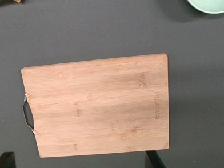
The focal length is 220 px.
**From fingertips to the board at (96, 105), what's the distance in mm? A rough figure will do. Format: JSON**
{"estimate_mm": 360}

